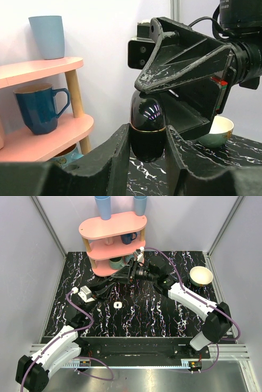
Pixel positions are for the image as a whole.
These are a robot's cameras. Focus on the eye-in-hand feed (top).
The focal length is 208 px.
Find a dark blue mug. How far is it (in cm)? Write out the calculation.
Pixel: (39, 108)
Endpoints: (38, 85), (54, 129)
Apparent span = √((54 − 38)² + (129 − 85)²) = 47 px
True span ≈ 11.3 cm
Distance from the camera = focal length × true span ÷ apparent span = 208 × 11.3 ÷ 47 = 50.0 cm
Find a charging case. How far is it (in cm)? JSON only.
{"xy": [147, 126], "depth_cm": 12.3}
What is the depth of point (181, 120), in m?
0.190
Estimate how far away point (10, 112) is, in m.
0.548
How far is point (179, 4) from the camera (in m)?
0.904
